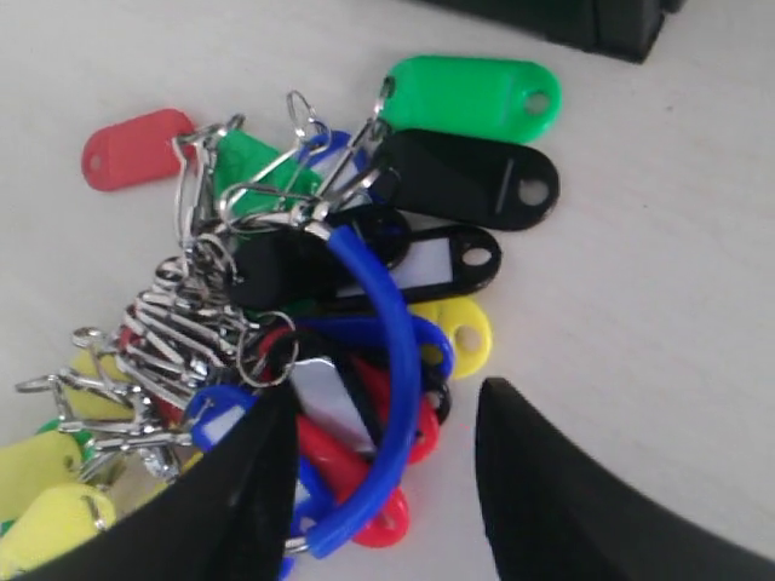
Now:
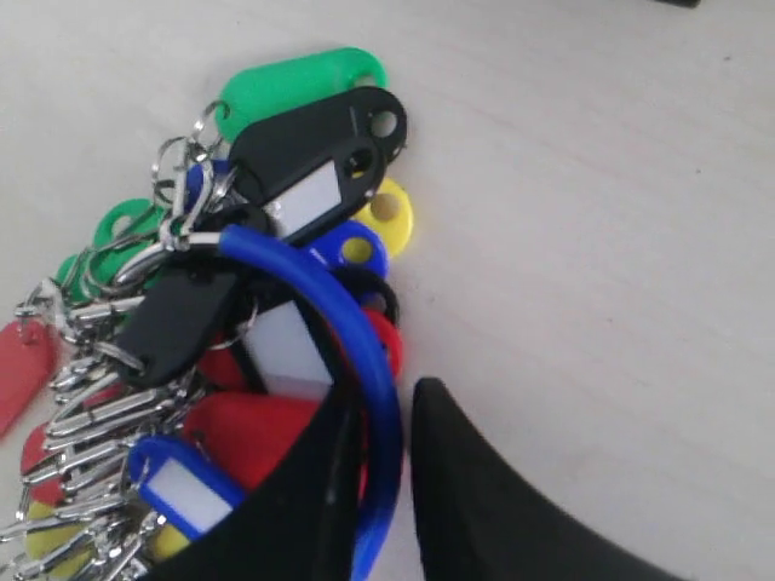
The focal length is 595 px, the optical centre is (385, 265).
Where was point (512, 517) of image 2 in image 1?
on the gripper
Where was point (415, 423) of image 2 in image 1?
on the gripper
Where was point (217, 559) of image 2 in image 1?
on the gripper
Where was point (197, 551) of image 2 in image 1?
on the gripper
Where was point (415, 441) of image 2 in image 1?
on the gripper
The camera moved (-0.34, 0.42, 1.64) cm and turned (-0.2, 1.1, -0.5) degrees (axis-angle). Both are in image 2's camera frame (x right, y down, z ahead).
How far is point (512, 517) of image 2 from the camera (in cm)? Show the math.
Match in image 1: it moves with the camera, so can't triangulate
Depth by eye ~ 7.1 cm
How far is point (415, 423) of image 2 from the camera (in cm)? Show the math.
Match in image 1: it moves with the camera, so can't triangulate
Depth by eye ~ 10.4 cm
